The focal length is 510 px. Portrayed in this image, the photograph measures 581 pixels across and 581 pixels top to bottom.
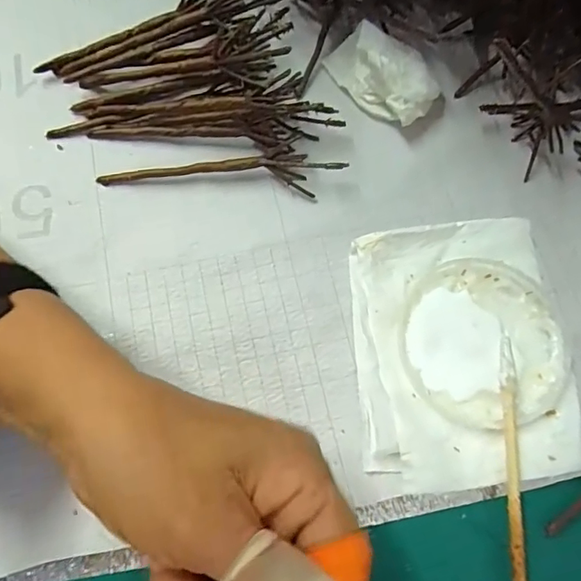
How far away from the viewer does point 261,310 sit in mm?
275

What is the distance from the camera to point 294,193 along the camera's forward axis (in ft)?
0.966

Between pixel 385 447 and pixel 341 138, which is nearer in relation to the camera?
pixel 385 447

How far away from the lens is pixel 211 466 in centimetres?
15.7

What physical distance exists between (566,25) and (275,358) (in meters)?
0.241

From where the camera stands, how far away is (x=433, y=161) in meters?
0.300

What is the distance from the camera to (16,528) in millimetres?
234

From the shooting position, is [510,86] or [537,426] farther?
[510,86]

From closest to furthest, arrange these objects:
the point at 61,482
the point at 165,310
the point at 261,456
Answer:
the point at 261,456 < the point at 61,482 < the point at 165,310

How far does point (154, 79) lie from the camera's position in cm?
30.2

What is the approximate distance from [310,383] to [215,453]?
0.365 feet

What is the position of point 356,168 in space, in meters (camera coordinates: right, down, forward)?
(0.040, -0.073, 0.302)

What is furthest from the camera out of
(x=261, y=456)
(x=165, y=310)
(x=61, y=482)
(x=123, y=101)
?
(x=123, y=101)

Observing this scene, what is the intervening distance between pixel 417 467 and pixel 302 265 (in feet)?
0.392

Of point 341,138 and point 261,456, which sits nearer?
point 261,456

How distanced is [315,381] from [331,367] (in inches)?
0.44

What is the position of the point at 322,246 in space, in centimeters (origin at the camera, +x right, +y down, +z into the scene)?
(1.8, -2.5, 28.5)

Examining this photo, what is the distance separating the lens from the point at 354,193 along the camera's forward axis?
298 mm

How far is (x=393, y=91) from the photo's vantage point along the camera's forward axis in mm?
294

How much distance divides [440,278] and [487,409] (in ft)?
0.239

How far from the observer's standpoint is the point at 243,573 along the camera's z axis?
0.474ft

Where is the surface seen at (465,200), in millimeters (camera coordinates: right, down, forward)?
(100, -52, 290)

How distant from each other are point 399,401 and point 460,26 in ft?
0.810
